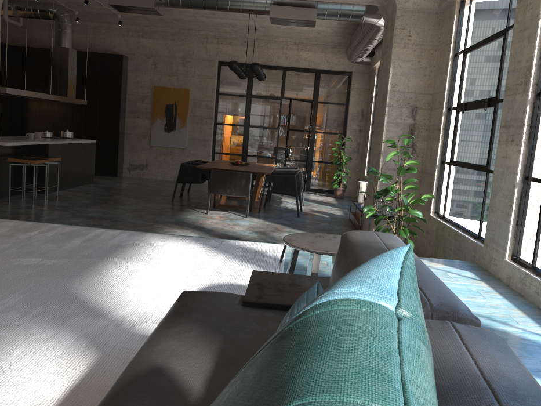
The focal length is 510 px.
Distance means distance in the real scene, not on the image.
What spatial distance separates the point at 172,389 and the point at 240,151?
40.3 feet

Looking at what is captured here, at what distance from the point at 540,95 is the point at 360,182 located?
528cm

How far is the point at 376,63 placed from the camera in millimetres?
11359

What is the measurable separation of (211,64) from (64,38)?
12.1ft

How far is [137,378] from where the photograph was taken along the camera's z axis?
1262 millimetres

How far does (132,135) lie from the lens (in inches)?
519

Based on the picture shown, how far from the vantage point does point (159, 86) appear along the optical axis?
1295cm

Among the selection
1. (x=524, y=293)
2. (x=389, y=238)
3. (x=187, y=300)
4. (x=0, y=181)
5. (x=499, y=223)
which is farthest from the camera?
(x=0, y=181)

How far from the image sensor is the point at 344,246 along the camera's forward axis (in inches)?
63.6

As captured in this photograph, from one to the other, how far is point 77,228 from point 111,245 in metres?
0.65

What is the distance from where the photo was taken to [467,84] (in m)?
5.42

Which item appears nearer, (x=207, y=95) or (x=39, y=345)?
(x=39, y=345)

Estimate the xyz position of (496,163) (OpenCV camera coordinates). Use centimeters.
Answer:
(190, -33, 428)

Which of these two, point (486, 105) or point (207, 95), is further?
point (207, 95)

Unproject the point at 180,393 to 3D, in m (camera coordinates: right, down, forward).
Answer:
(-0.21, 0.43, 1.18)

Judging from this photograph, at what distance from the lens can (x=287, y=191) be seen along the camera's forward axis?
908 cm

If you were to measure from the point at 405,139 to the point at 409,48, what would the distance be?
1535mm

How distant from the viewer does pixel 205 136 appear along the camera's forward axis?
43.0ft

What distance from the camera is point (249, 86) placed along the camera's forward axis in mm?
13079

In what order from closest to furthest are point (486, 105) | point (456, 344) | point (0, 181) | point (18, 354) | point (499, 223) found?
point (456, 344), point (18, 354), point (499, 223), point (486, 105), point (0, 181)

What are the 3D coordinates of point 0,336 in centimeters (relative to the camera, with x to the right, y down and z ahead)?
(-118, 58, 228)

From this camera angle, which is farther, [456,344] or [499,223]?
[499,223]

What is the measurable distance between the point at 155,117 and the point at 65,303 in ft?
35.6
